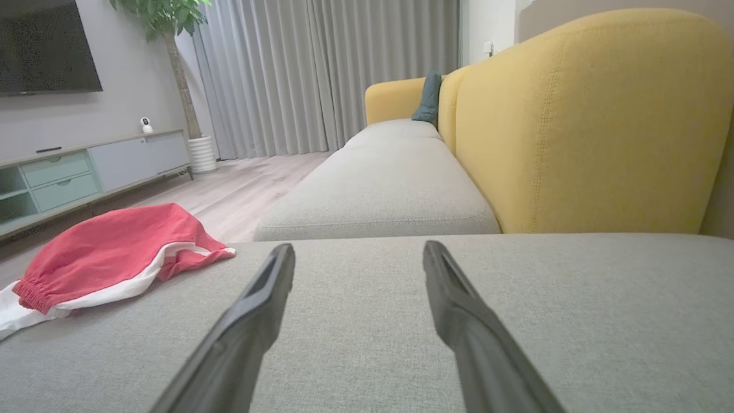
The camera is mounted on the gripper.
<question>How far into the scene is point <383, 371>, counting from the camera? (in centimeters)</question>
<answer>24.2 centimeters</answer>
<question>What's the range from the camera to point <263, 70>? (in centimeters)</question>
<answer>381.1 centimeters</answer>
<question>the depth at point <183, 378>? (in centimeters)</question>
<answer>5.8 centimeters</answer>
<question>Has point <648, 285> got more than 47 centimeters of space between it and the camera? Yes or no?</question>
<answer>no</answer>
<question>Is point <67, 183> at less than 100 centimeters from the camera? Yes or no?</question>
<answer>no</answer>
